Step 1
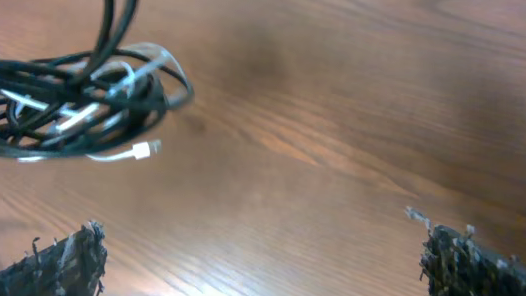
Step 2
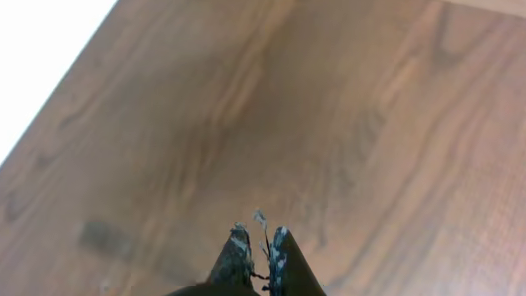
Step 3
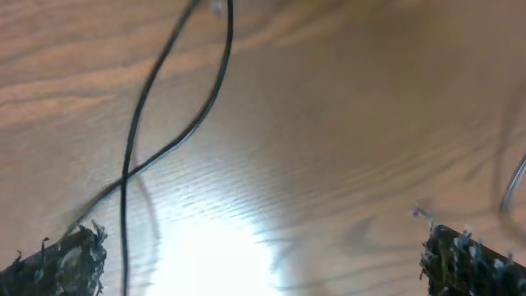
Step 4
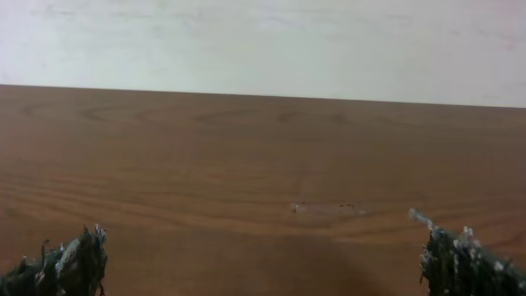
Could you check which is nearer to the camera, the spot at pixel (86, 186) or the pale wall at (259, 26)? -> The spot at pixel (86, 186) is closest.
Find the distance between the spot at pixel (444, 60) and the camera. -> It's about 22.2 in away.
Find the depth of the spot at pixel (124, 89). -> Roughly 24.5 in from the viewpoint.
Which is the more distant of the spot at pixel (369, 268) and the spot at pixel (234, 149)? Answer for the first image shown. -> I think the spot at pixel (234, 149).
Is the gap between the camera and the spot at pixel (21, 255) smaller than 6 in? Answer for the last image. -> nope
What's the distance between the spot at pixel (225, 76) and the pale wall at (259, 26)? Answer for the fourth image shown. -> Straight line: 4.3 in.
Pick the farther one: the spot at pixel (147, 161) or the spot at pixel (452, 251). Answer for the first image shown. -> The spot at pixel (147, 161) is the more distant one.
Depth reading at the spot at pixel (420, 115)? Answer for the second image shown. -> That's 15.1 in.
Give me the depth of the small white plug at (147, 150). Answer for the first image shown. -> It's 15.7 in away.
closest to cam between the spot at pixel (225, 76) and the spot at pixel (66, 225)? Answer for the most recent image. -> Should be the spot at pixel (66, 225).
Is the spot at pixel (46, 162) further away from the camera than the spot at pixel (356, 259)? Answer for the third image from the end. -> yep
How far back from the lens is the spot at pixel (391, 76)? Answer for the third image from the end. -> About 16.0 in from the camera.
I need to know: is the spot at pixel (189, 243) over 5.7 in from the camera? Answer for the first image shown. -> yep
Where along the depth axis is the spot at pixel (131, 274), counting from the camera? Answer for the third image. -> About 11.7 in from the camera.
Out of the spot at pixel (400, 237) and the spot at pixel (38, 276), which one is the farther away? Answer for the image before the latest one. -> Farther: the spot at pixel (400, 237)
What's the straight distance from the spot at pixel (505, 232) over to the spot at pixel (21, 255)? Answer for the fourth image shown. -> Just about 18.6 in.
